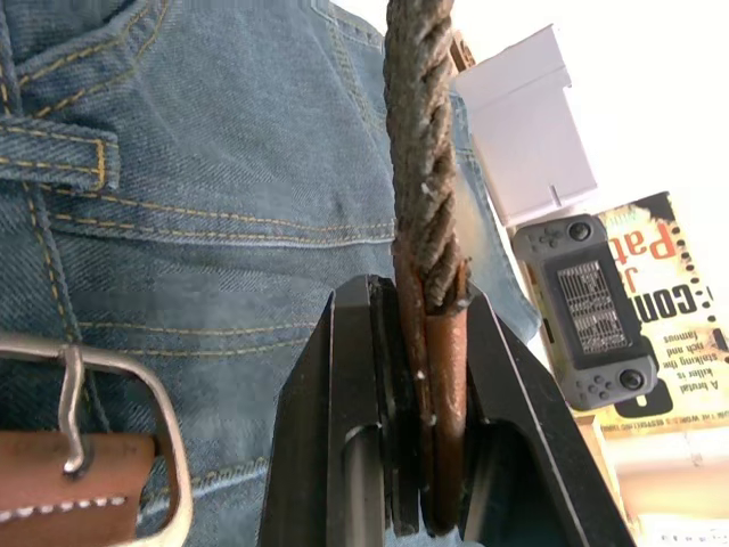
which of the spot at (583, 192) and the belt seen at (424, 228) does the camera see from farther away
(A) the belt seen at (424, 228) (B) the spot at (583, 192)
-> (B) the spot at (583, 192)
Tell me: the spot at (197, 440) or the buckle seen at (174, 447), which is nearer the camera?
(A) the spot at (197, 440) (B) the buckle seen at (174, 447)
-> (B) the buckle seen at (174, 447)
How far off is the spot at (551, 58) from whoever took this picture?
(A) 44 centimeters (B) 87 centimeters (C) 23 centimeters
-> (A) 44 centimeters
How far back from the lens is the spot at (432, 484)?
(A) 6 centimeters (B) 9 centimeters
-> (A) 6 centimeters
